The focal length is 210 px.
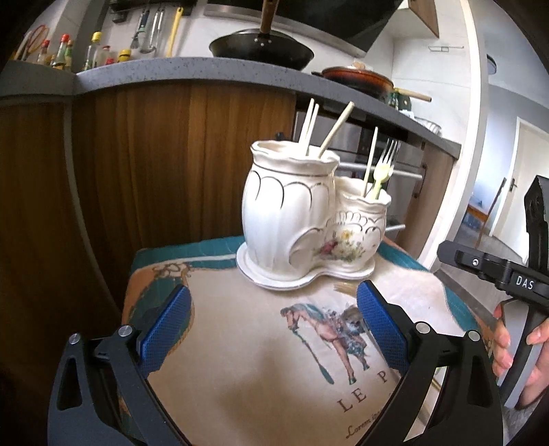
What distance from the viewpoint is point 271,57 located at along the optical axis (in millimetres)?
481

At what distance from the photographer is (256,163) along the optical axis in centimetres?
18.3

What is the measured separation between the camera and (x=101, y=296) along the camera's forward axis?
0.367 metres

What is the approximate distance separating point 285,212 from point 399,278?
223 mm

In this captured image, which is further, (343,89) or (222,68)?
(343,89)

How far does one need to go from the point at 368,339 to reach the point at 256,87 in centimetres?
43.8

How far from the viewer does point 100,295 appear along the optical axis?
0.360m

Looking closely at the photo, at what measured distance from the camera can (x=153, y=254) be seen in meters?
0.251

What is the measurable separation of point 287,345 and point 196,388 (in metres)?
0.091

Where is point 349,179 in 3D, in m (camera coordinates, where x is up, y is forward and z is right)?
(0.062, 0.262, 0.098)

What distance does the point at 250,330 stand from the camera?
18.4 centimetres

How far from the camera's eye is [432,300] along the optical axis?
230 mm

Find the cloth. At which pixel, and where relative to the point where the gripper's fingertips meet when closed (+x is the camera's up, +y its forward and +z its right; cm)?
(261, 377), offset (-8.9, 1.1, -1.1)

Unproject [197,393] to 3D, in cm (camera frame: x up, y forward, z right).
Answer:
(-12.9, 11.7, -6.0)

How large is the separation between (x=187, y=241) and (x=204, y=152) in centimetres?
20.0

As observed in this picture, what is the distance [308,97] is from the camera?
1.315 ft

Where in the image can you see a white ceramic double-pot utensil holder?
(295, 220)

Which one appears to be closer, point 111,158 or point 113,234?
point 111,158

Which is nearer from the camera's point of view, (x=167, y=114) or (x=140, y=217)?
(x=167, y=114)
